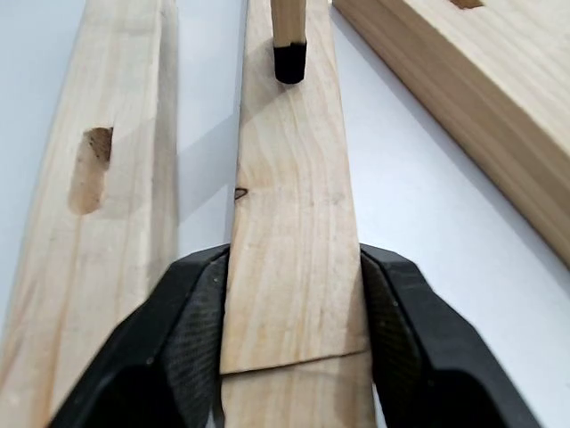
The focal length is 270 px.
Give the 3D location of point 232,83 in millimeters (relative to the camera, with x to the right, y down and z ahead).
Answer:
(-30, -77, 140)

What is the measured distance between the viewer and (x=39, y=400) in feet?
0.217

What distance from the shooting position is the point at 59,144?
97mm

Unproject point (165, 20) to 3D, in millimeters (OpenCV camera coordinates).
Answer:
(-63, -107, 136)

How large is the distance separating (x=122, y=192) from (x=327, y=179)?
0.069m

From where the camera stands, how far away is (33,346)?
0.071m

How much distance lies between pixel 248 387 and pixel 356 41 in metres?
0.179

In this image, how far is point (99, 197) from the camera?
92 mm

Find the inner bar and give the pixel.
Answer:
[294,196]

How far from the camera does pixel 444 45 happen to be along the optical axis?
11.5cm

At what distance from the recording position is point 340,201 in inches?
3.53

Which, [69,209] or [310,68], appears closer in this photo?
[69,209]

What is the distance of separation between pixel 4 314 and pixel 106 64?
0.102m

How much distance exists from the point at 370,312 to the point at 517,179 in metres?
0.085

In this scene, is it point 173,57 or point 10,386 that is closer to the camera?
point 10,386

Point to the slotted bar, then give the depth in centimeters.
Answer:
[98, 205], 8.9 centimeters

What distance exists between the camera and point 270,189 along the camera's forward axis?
91mm

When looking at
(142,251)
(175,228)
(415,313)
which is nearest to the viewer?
(415,313)

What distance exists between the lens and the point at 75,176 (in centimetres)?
9.2
